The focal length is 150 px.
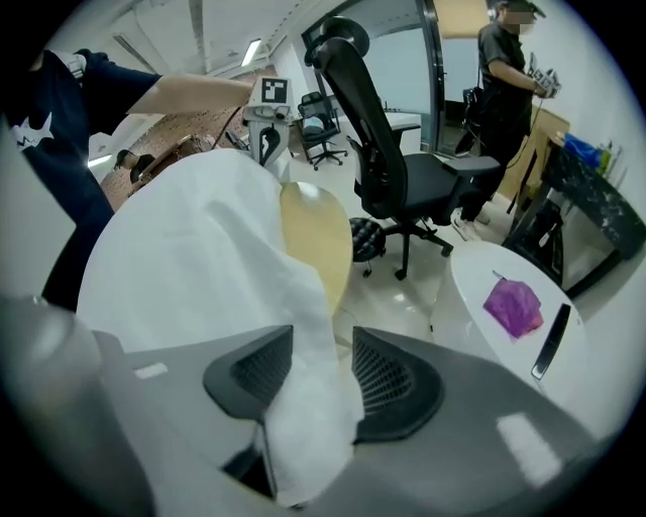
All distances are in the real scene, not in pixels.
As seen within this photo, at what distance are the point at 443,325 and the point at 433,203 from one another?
492 mm

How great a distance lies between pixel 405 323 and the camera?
28.80 inches

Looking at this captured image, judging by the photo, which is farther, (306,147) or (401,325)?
(306,147)

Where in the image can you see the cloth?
[303,424]

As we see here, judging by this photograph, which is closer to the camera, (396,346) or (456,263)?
(396,346)

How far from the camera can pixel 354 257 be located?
2.742 ft

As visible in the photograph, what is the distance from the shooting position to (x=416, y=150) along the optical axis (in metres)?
1.853

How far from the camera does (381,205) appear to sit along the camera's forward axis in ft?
1.945

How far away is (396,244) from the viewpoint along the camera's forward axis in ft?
3.414

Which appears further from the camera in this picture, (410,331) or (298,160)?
(298,160)

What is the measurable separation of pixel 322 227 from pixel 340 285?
0.400ft

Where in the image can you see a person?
(511, 70)

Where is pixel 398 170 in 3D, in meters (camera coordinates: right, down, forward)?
(0.247, -0.276, 0.438)

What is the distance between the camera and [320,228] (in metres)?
0.282

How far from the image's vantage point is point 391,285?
88.3 centimetres

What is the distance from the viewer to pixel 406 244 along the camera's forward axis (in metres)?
0.850

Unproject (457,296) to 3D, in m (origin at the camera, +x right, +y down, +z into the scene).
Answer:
(0.409, 0.131, 0.367)

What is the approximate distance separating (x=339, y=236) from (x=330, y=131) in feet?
7.547

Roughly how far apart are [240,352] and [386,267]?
1.011m
